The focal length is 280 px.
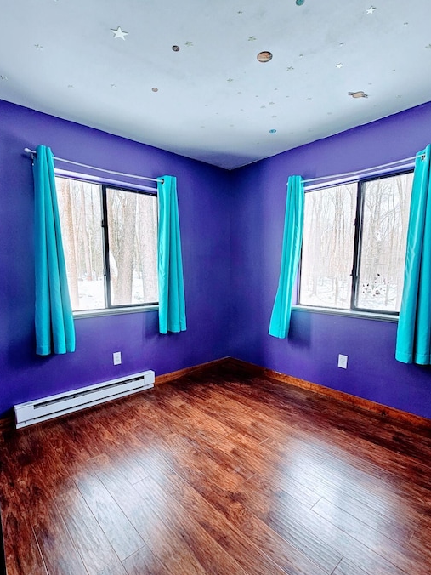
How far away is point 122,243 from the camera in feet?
8.95

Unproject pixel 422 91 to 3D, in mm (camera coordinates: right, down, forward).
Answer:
(1404, -1321, 1952)

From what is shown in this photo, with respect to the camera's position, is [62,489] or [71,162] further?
[71,162]

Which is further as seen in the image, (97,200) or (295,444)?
(97,200)

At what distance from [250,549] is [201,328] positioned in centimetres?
231

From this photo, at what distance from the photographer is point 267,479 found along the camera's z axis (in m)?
1.56

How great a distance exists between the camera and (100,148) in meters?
2.53

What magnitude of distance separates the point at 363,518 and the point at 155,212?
2859 mm

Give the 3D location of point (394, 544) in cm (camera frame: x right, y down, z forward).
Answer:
(80, 116, 118)

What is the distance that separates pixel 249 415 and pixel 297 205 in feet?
6.55

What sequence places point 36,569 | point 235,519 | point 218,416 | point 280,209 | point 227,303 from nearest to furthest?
point 36,569
point 235,519
point 218,416
point 280,209
point 227,303

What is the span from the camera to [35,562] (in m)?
1.10

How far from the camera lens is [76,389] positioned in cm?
238

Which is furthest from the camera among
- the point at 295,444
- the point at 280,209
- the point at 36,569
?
the point at 280,209

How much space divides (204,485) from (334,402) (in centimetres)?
154

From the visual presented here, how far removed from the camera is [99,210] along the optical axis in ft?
8.52

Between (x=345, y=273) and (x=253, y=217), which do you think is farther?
(x=253, y=217)

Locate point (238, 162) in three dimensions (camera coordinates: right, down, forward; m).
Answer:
(0.27, -1.44, 3.35)

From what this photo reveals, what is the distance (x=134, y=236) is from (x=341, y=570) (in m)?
2.73

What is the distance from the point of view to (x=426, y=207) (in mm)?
2006

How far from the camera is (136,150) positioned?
2.76m

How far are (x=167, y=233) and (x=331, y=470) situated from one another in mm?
2342

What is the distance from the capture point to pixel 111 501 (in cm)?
141
